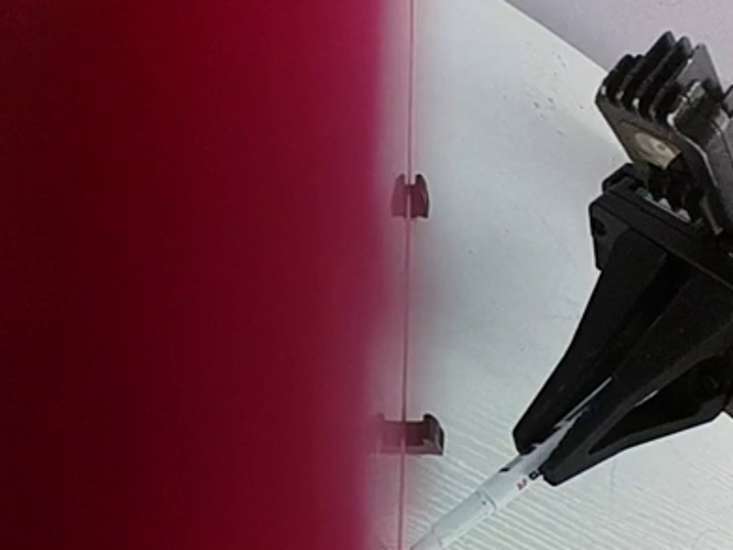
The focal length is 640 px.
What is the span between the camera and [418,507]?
310 millimetres

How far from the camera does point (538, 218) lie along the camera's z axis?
464 mm

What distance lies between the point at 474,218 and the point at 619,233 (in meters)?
0.225

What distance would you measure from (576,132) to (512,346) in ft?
0.843

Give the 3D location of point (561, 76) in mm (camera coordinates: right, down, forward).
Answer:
(191, -200, 597)

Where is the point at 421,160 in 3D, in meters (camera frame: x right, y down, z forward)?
(0.039, -0.080, 0.443)

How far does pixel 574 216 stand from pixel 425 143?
0.436ft

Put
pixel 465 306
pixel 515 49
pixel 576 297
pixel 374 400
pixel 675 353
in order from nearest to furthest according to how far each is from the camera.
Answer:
pixel 675 353
pixel 374 400
pixel 465 306
pixel 576 297
pixel 515 49

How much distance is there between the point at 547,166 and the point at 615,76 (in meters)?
0.376

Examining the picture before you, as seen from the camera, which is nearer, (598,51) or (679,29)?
(679,29)

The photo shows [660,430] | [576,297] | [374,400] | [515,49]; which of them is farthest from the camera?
[515,49]

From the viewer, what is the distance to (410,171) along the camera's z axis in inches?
17.04

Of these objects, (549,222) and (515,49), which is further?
(515,49)

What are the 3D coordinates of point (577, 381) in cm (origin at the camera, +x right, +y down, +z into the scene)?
(6.8, 3.4, 19.6)

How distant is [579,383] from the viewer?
19.6 cm

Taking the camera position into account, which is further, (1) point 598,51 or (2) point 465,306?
(1) point 598,51

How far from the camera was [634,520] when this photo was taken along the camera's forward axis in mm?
358

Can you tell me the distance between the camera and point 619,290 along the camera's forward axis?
0.199 m

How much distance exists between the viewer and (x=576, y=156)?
530mm

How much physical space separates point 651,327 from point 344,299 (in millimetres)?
191

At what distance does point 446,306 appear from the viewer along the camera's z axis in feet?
1.267

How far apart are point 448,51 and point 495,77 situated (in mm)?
48

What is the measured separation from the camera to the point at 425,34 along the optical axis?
53.6 centimetres
